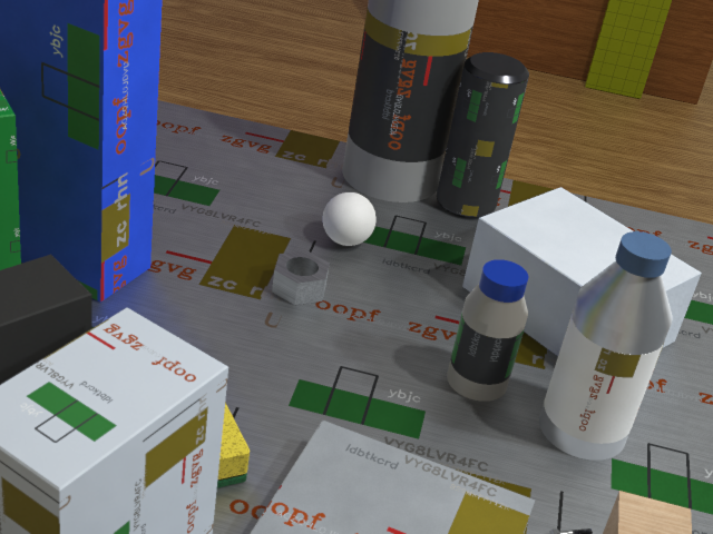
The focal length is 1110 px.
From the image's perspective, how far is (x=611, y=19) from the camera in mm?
2797

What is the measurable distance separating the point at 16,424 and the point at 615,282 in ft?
1.22

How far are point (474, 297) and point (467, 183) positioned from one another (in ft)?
0.72

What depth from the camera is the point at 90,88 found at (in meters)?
0.70

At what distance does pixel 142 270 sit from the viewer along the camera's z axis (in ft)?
2.69

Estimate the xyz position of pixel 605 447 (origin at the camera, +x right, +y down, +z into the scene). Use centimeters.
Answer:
(16.1, 11.7, 72.2)

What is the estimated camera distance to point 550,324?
2.650 ft

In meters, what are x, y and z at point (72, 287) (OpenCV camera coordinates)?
(-0.135, 0.010, 0.523)

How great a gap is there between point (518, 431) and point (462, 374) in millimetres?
53

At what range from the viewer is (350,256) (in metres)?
0.88

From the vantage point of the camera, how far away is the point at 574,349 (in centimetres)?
69.6

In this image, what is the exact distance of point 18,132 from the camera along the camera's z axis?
0.75 meters

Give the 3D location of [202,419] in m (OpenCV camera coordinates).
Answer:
(-0.070, 0.069, 0.499)

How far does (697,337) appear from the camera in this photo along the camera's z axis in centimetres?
85.8

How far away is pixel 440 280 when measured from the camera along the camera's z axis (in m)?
0.87
